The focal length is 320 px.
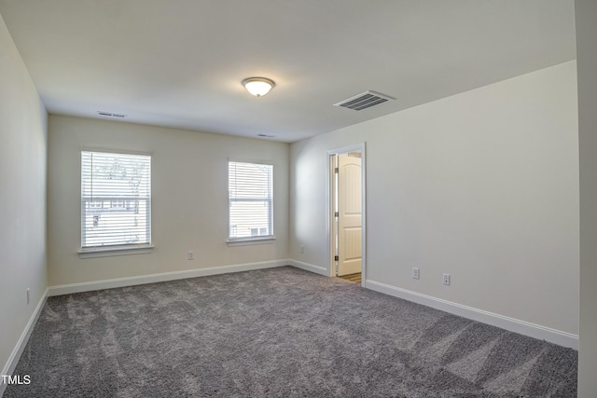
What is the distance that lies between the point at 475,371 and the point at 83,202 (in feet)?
16.0

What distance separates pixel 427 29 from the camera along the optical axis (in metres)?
2.18

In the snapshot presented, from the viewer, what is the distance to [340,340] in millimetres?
2797

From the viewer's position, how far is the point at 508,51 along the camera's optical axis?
2.50 metres

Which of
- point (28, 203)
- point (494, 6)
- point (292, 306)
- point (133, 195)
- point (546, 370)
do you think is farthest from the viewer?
point (133, 195)

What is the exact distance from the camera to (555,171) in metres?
2.74

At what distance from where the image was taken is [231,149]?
560cm

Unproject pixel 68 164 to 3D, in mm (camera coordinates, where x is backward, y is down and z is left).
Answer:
(-4305, -465, 3098)

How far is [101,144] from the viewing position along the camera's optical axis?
452 cm

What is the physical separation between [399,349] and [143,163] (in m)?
4.25

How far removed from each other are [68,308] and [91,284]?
0.81m

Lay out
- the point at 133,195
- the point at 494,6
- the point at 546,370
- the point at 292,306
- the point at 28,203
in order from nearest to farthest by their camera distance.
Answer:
the point at 494,6 → the point at 546,370 → the point at 28,203 → the point at 292,306 → the point at 133,195

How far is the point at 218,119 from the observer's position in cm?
453

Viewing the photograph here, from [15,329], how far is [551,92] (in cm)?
474

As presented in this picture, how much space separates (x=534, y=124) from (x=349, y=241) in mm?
3227

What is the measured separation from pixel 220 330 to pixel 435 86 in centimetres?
320

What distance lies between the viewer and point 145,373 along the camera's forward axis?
2270 millimetres

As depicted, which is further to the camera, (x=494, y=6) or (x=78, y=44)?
(x=78, y=44)

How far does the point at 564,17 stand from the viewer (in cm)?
203

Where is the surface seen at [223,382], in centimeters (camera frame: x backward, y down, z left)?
(-215, 124, 51)

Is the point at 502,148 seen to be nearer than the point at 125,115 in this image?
Yes

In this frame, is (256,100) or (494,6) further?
(256,100)

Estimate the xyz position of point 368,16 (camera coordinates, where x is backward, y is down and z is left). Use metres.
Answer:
(-2.03, -1.16, -0.45)
